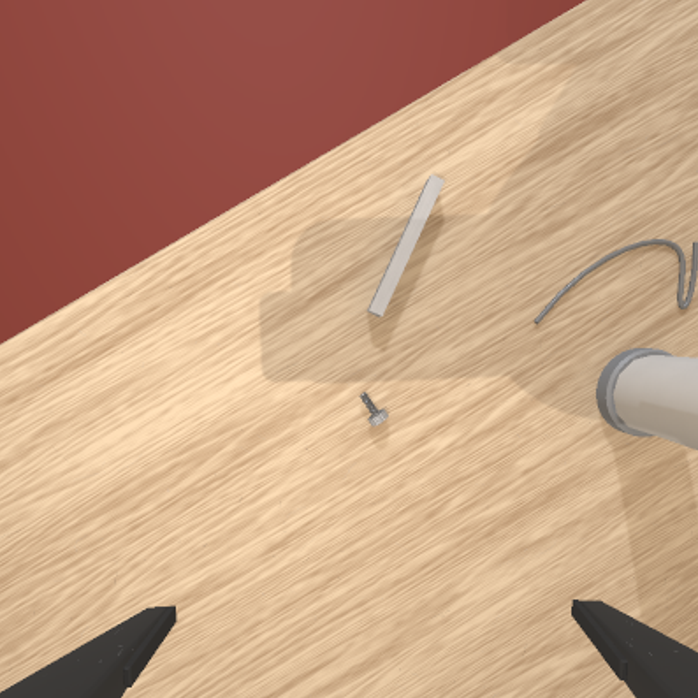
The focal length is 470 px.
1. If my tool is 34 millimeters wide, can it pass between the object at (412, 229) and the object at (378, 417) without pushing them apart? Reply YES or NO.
YES
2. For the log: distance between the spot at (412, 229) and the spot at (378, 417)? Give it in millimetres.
175 millimeters
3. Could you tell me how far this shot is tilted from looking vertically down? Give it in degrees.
4 degrees
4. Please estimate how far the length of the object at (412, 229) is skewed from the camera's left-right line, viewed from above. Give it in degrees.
65 degrees
